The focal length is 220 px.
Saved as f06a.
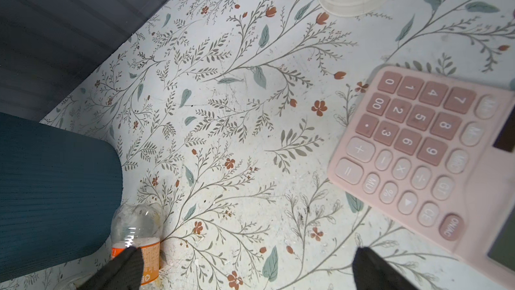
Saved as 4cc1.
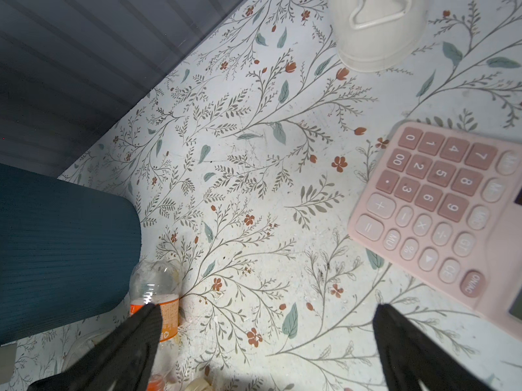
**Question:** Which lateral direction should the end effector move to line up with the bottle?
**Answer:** left

